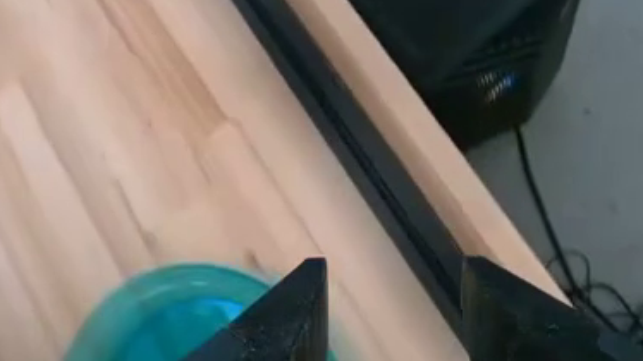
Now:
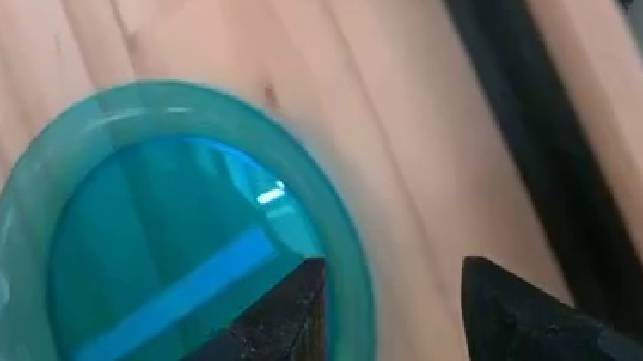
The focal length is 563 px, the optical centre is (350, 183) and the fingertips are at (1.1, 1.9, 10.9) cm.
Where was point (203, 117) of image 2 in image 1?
[209, 285]
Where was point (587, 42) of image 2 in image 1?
[458, 197]
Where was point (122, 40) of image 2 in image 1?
[141, 237]
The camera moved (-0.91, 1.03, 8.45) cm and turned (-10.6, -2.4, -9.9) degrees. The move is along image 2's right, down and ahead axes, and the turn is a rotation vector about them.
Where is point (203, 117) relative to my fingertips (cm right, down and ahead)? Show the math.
Match in image 1: (209, 285)
Lens distortion: small
Without the rotation = (209, 285) rotated by (10.6, 2.4, 9.9) degrees = (229, 157)
Parallax in y = 157 - 117 = 40 px
Pixels from centre = 157 - 183 = -26 px
Depth = (focal length * move down - pixels from centre * move ahead) / parallax = (563 * 1.03 - (-26) * 8.45) / 40 = (579.89 - (-219.7)) / 40 = 799.59 / 40 = 20.0 cm
Right of the camera = (x - centre x) * depth / focal length = (203 - 350) * 20.0 / 563 = -5.2 cm
Down from the camera = (y - centre y) * depth / focal length = (117 - 183) * 20.0 / 563 = -2.3 cm
From the fingertips = (right, down, depth) - fingertips = (-5.2, -2.3, 20.0) - (1.1, 1.9, 10.9) = (-6.3, -4.2, 9.1) cm
Between the fingers? no
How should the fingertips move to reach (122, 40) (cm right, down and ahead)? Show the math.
Match in image 1: (141, 237)
Lens distortion: small
Without the rotation = (141, 237) rotated by (10.6, 2.4, 9.9) degrees = (169, 99)
Parallax in y = 99 - 40 = 59 px
Pixels from centre = 99 - 183 = -84 px
Depth = (focal length * move down - pixels from centre * move ahead) / parallax = (563 * 1.03 - (-84) * 8.45) / 59 = (579.89 - (-709.8)) / 59 = 1289.69 / 59 = 21.9 cm
Right of the camera = (x - centre x) * depth / focal length = (122 - 350) * 21.9 / 563 = -8.9 cm
Down from the camera = (y - centre y) * depth / focal length = (40 - 183) * 21.9 / 563 = -5.6 cm
From the fingertips = (right, down, depth) - fingertips = (-8.9, -5.6, 21.9) - (1.1, 1.9, 10.9) = (-10.0, -7.5, 11.0) cm
Between the fingers? no
